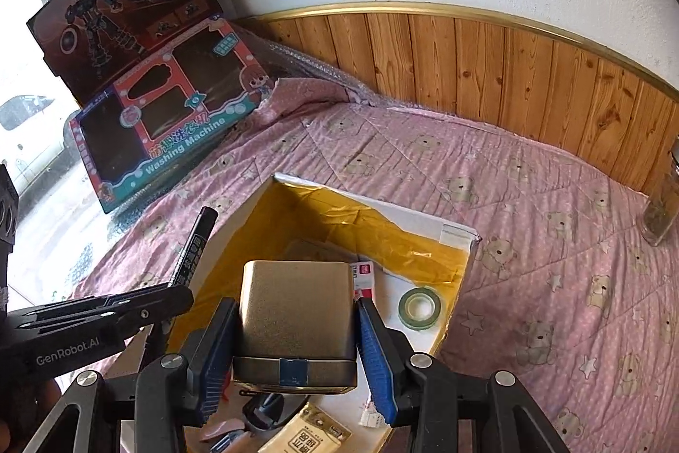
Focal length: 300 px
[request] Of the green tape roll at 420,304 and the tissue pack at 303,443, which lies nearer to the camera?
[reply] tissue pack
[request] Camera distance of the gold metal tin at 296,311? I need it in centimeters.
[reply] 11.0
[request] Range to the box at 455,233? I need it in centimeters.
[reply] 22.4
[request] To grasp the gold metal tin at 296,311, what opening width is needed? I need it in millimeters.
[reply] 45
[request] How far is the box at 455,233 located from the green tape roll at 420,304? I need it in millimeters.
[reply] 112
